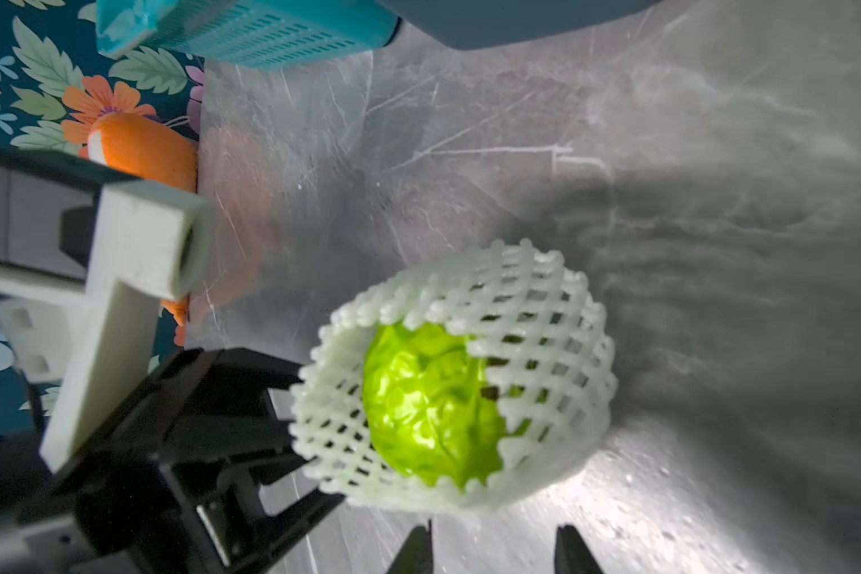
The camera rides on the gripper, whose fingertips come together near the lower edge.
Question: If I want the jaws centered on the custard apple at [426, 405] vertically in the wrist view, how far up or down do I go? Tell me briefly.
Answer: Just 2.5 cm up.

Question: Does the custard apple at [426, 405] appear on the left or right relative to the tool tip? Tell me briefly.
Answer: Looks like left.

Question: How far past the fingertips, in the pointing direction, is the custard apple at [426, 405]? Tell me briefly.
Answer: Something like 2.0 cm.

